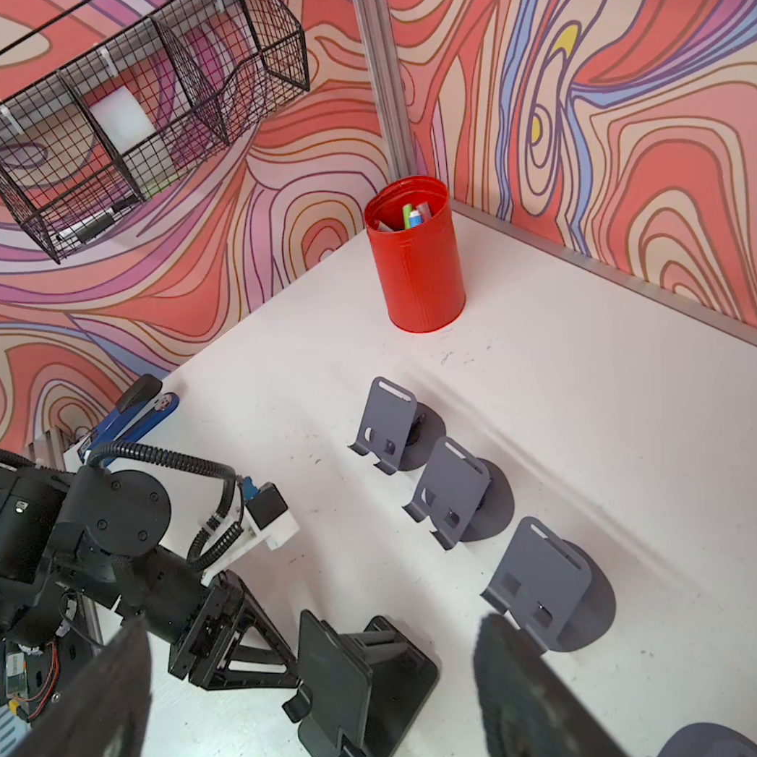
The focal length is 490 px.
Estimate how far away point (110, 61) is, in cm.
57.4
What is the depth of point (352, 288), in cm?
76.7
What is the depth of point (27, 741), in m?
0.069
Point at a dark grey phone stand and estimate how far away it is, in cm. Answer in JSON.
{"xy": [368, 678], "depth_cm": 32.4}
